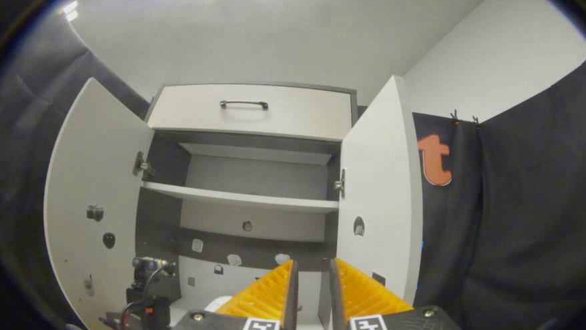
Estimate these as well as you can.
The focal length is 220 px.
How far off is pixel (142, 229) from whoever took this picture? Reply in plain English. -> Along the camera's viewing axis, pixel (142, 229) is 41.4 cm out.
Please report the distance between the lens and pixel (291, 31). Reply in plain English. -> The photo places pixel (291, 31) at a depth of 160.8 cm.
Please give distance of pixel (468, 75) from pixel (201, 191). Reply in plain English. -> The distance separating pixel (468, 75) and pixel (201, 191) is roughly 176.4 cm.
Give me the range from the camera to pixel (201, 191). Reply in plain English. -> The camera is separated from pixel (201, 191) by 42.4 cm.
